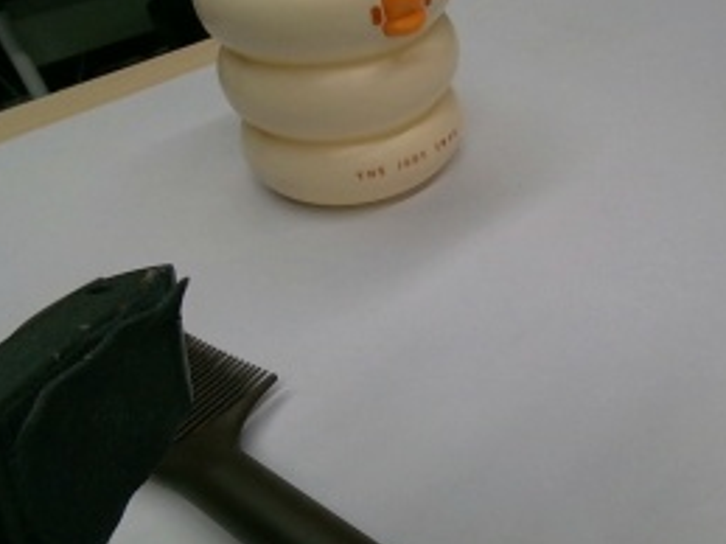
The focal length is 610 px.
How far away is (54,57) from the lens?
1542 mm

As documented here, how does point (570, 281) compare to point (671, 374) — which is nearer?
point (671, 374)

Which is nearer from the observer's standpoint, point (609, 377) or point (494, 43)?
point (609, 377)

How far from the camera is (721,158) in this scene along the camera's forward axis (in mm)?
261

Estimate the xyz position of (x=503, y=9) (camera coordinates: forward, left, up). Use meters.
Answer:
(0.421, -0.099, 0.184)

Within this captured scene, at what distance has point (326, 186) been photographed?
0.842 feet

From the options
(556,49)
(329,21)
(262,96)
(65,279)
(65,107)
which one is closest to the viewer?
(329,21)

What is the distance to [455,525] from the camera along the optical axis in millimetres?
159

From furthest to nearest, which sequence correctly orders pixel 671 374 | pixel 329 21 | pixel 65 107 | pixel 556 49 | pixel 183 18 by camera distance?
1. pixel 183 18
2. pixel 65 107
3. pixel 556 49
4. pixel 329 21
5. pixel 671 374

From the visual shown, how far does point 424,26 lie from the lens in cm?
22.4

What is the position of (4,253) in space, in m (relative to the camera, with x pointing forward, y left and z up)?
(0.284, 0.153, 0.008)

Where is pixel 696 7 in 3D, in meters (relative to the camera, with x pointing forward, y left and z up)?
(0.385, -0.224, 0.179)

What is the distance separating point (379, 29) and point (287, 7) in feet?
0.104

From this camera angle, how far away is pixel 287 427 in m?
0.192

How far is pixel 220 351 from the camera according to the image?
21.6 cm

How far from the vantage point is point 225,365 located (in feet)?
0.688

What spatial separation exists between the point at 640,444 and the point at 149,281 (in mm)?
143

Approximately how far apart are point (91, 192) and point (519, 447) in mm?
242

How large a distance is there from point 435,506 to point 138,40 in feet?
5.592

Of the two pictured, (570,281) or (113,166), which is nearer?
(570,281)

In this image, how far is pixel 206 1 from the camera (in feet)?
0.765

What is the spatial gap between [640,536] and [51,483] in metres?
0.140

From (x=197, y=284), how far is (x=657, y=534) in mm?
184
